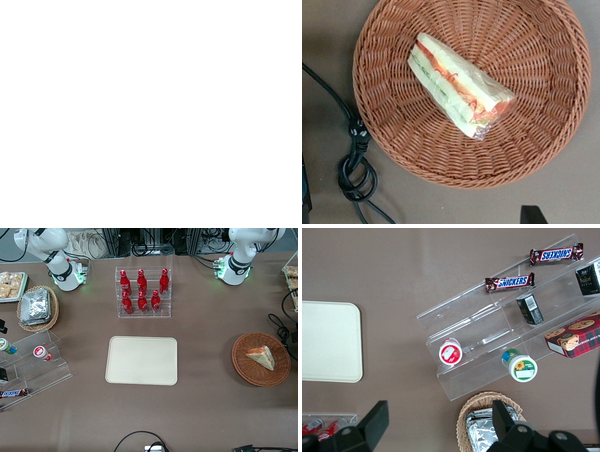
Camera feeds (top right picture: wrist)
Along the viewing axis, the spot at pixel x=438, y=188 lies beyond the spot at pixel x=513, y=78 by 8.2 cm.
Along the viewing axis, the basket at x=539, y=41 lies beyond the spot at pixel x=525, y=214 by 32.8 cm.
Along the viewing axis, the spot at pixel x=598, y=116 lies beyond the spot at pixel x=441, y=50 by 7.1 cm.
